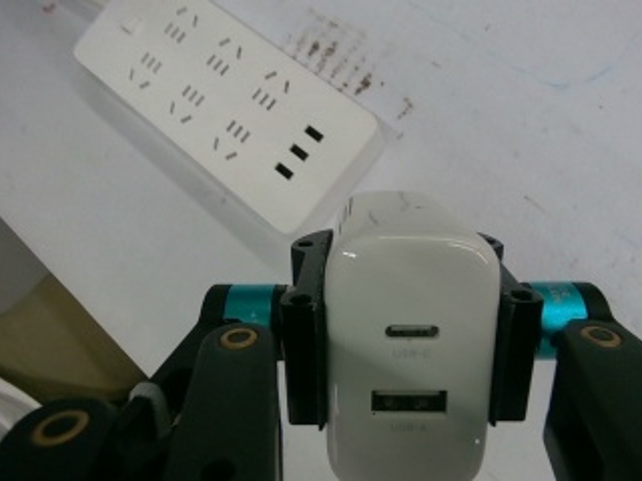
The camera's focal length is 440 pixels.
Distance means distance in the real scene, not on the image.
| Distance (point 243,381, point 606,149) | 257 millimeters |
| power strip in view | yes |
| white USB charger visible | yes |
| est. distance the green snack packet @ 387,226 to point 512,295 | not visible |
